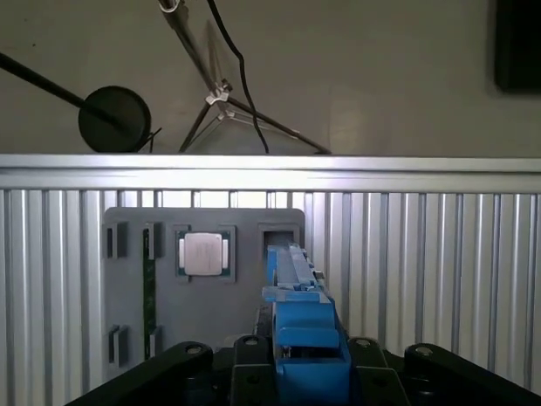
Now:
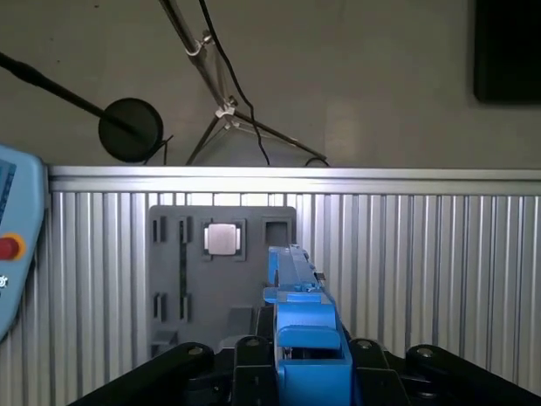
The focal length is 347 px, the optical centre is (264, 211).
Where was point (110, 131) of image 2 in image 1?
[90, 123]
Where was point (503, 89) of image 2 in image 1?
[528, 77]
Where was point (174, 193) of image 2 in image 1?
[140, 191]
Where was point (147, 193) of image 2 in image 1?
[102, 191]
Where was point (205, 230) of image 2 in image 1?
[180, 241]
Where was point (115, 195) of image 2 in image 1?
[59, 193]
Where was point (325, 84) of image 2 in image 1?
[330, 71]
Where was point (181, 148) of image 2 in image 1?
[171, 143]
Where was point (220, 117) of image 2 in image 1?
[211, 104]
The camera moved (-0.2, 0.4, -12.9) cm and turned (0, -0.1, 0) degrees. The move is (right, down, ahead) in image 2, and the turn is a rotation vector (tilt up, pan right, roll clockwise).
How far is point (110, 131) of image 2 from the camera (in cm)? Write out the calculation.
In image 1: (90, 123)
Lens distortion: small
With the camera's turn undone = (90, 123) rotated by (0, 0.1, 0) degrees = (91, 123)
Parallax in x = 91 - 110 = -19 px
Pixels from centre = 91 - 264 = -173 px
Depth = (focal length · move right - pixels from centre · move ahead) / parallax = (347 · (-0.2) - (-173) · (-12.9)) / (-19) = (-69.4 - 2231.7) / (-19) = -2301.1 / (-19) = 121.1 cm
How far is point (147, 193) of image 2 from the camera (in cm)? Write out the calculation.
In image 1: (102, 191)
Lens distortion: small
With the camera's turn undone = (102, 191) rotated by (0, 0.1, 0) degrees = (103, 191)
Parallax in x = 103 - 147 = -44 px
Pixels from centre = 103 - 264 = -161 px
Depth = (focal length · move right - pixels from centre · move ahead) / parallax = (347 · (-0.2) - (-161) · (-12.9)) / (-44) = (-69.4 - 2076.9) / (-44) = -2146.3 / (-44) = 48.8 cm
